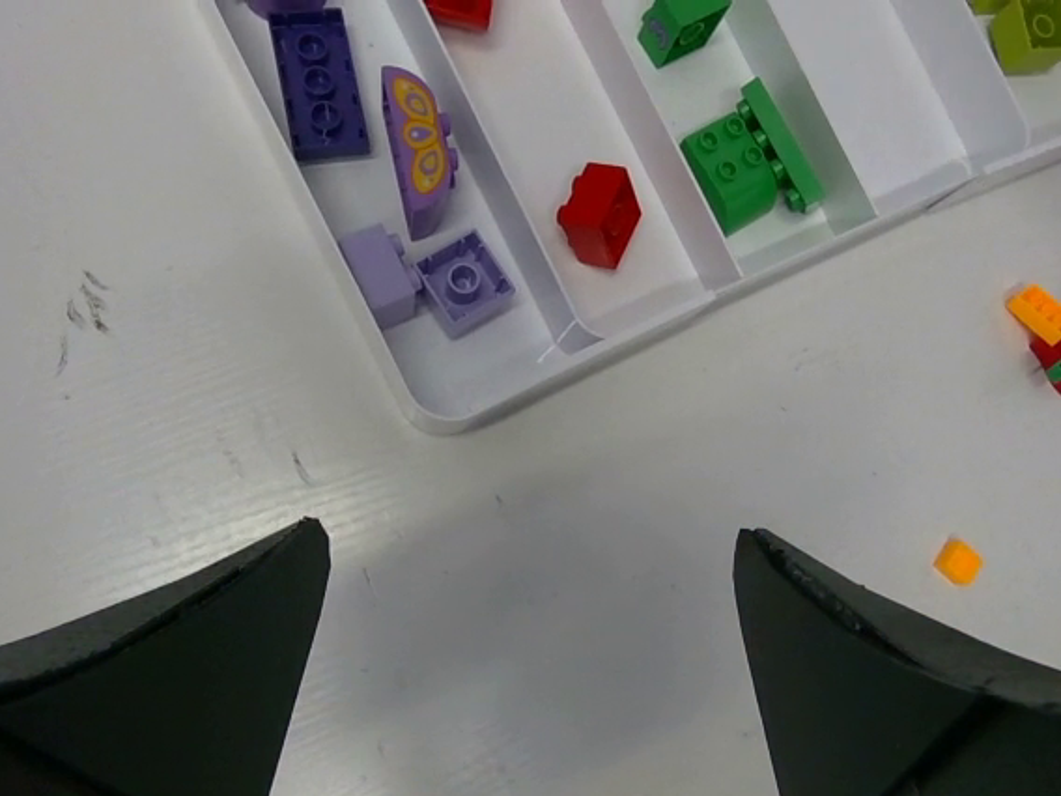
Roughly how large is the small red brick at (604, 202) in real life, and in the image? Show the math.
True size: about 4.4 cm
Edges: (577, 260), (621, 167)
Apparent size = sqrt((621 - 577)^2 + (260 - 167)^2) = 103 px
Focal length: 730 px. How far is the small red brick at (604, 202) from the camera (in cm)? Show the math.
Distance = focal length * true size / apparent size = 730 * 4.4 / 103 = 31.2 cm
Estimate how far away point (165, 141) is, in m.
0.308
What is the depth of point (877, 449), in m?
0.367
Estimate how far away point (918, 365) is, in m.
0.378
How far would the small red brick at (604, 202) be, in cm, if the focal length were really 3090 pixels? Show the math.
Distance = focal length * true size / apparent size = 3090 * 4.4 / 103 = 132.0 cm
